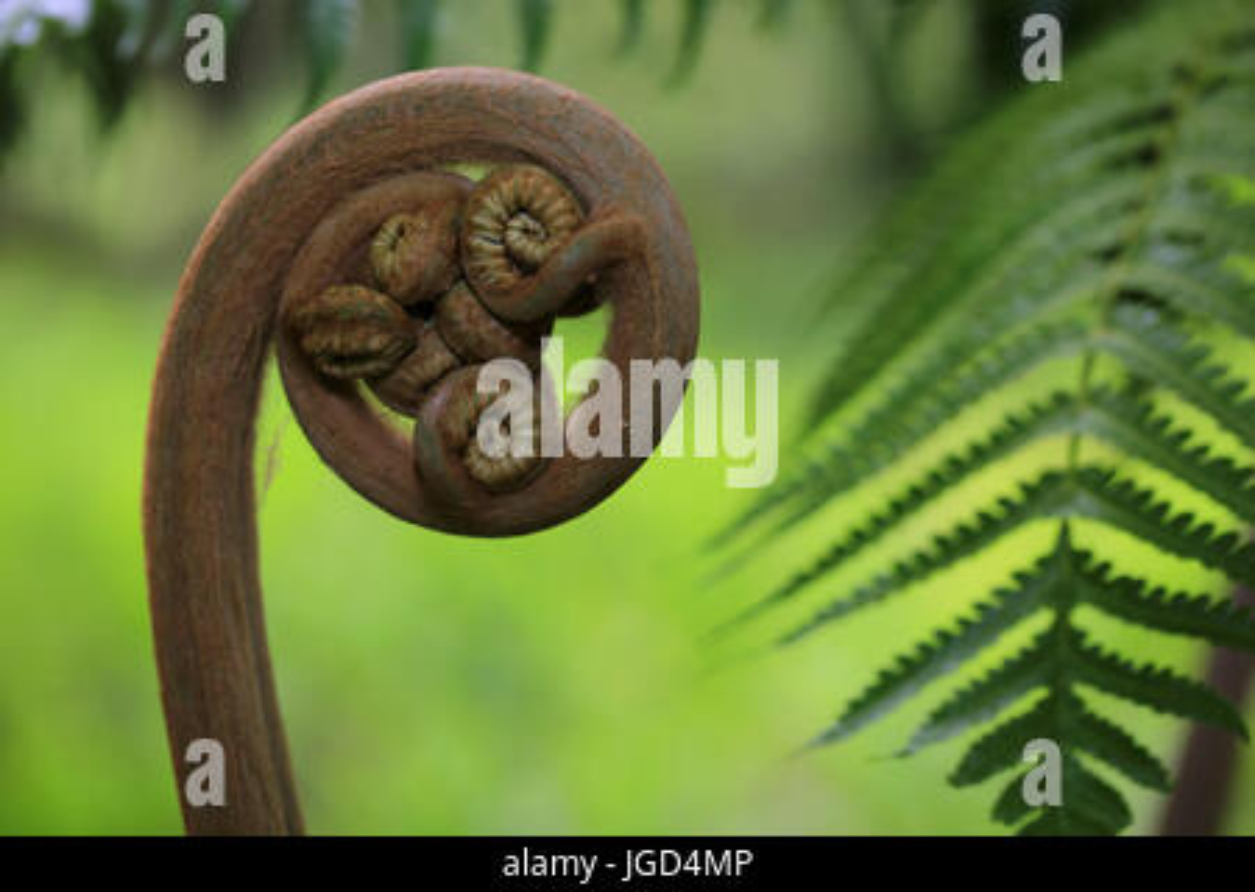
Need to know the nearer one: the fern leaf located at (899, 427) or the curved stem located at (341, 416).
The curved stem.
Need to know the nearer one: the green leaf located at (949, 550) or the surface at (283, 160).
The surface at (283, 160).
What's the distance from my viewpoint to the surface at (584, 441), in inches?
Around 11.1 in.
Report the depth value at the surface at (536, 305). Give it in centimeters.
Around 28.0 cm.
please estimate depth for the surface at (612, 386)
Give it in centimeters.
Around 28.3 cm.
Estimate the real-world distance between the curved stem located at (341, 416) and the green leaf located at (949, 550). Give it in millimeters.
Around 102 mm.
